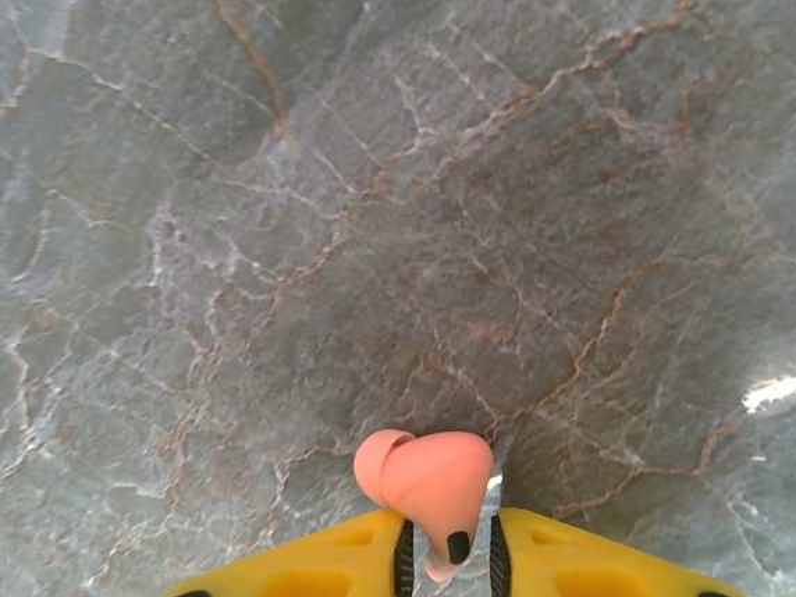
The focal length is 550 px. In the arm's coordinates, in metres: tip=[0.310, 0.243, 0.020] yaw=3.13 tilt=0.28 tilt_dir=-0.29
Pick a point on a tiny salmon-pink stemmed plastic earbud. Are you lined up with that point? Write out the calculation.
Tiny salmon-pink stemmed plastic earbud: pixel (432, 478)
Where the gripper would land: (453, 532)
Offset right in the image ≈ -0.001 m
Offset up in the image ≈ 0.016 m
Image right, in the arm's axes = (cos(yaw), sin(yaw)) = (cos(3.13), sin(3.13)) = (-1.000, 0.012)
Image up, in the arm's axes = (-sin(yaw), cos(yaw)) = (-0.012, -1.000)
Move = offset right × image right + offset up × image up = -0.001 × (-1.000, 0.012) + 0.016 × (-0.012, -1.000) = (0.001, -0.016) m
Target = tip + move = (0.310, 0.243) + (0.001, -0.016) = (0.311, 0.227) m
Distance to move = √(0.001² + (-0.016)²) = 0.016 m
Lined up (within 0.02 m)? 0.016 < 0.02, so yes
